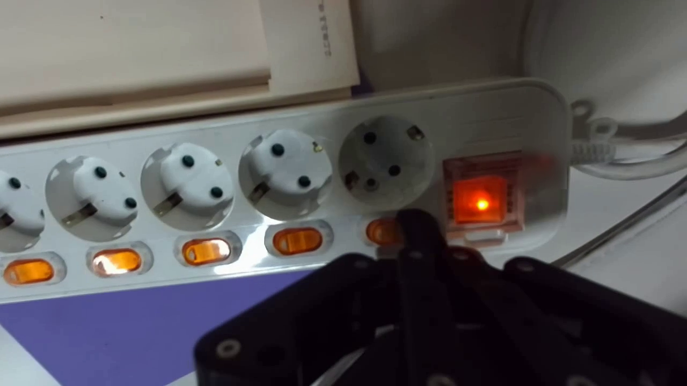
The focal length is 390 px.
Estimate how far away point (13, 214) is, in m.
0.19
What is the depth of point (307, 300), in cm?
10.2
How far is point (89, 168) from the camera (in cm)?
18.9
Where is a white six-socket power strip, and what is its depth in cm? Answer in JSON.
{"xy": [199, 200], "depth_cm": 19.0}
